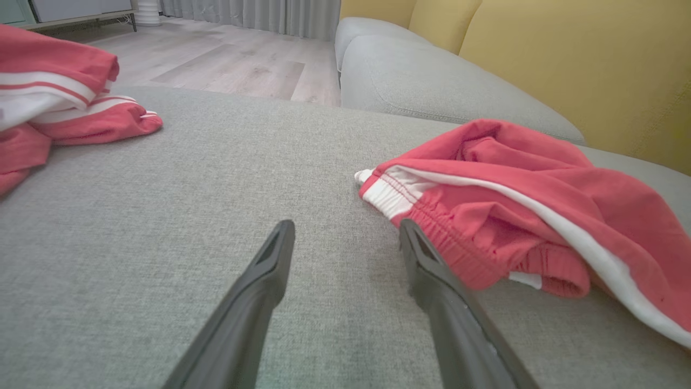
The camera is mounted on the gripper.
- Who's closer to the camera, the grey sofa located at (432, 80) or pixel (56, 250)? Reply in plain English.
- Pixel (56, 250), by the look of it.
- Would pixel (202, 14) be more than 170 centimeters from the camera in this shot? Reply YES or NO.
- YES
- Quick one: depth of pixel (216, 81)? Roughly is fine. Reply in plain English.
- Pixel (216, 81) sits about 145 centimeters away.
